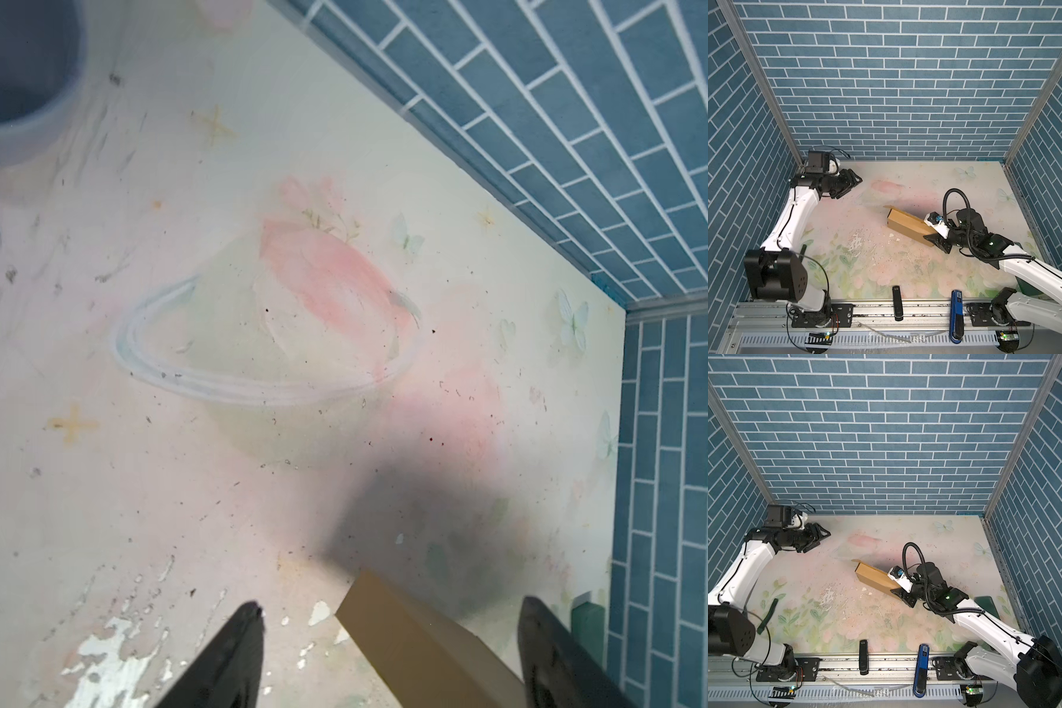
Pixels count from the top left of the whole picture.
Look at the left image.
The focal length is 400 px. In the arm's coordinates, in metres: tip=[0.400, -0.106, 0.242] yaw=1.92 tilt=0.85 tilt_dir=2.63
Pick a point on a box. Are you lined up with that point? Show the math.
Box: at (412, 643)
Going straight down, the gripper lands at: (156, 480)
Offset right in the picture ≈ 0.128 m
Offset up in the picture ≈ -0.100 m
Picture right, in the arm's axes = (cos(yaw), sin(yaw)) = (cos(1.92), sin(1.92)) = (-0.342, 0.940)
Picture up, in the arm's axes = (-sin(yaw), cos(yaw)) = (-0.940, -0.342)
Move = offset right × picture right + offset up × picture up = 0.128 × (-0.342, 0.940) + (-0.100) × (-0.940, -0.342) = (0.050, 0.155) m
Target = tip + move = (0.400, -0.106) + (0.050, 0.155) = (0.450, 0.049) m
Distance to move = √(0.050² + 0.155²) = 0.163 m
Lined up (within 0.02 m)? 0.163 ≥ 0.02, so no
